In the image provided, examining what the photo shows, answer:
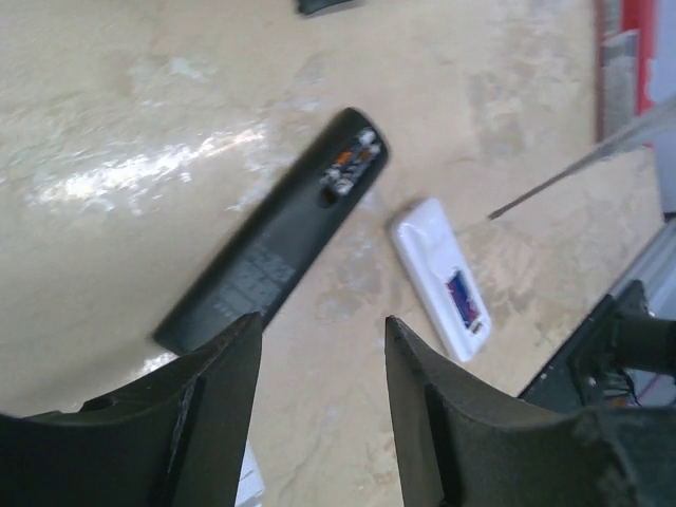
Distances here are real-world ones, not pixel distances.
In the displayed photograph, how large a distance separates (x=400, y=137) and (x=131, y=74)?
7.09 inches

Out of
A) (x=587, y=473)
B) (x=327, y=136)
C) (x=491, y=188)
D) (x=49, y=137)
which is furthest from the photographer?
(x=491, y=188)

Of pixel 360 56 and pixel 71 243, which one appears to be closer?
pixel 71 243

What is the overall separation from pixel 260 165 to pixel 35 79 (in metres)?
0.109

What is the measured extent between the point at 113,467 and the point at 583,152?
53.9 cm

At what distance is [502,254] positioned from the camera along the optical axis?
0.380 meters

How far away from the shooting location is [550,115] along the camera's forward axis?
428mm

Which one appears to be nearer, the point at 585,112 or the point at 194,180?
the point at 194,180

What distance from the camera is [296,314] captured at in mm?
256

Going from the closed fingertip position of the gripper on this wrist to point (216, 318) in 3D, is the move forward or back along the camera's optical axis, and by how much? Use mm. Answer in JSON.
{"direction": "forward", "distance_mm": 62}

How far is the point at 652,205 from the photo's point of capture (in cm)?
59.6

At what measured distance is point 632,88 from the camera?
45.6 centimetres

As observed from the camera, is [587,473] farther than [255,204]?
No

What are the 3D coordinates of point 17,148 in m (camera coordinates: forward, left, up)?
(0.175, 0.141, 0.047)

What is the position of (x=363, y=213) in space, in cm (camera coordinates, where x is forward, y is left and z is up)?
(28.5, -1.3, 3.0)

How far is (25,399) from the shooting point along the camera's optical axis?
0.178 meters

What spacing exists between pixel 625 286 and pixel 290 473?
0.499m

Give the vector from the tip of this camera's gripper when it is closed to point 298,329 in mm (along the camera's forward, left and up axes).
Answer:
(108, 21, -20)

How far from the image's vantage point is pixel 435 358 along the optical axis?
0.103m

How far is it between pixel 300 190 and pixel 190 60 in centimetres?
8.9

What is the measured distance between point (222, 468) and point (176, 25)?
214 millimetres

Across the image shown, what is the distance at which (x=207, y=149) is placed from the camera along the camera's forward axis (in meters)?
0.223

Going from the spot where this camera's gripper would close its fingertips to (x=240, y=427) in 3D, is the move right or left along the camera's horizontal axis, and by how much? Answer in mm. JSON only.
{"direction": "left", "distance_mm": 21}

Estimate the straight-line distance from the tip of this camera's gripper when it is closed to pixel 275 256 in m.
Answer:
0.090

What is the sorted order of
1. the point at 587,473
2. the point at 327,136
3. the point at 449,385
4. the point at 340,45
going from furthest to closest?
the point at 340,45, the point at 327,136, the point at 449,385, the point at 587,473

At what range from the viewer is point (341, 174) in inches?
9.86

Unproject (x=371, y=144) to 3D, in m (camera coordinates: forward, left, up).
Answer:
(0.264, -0.017, 0.072)
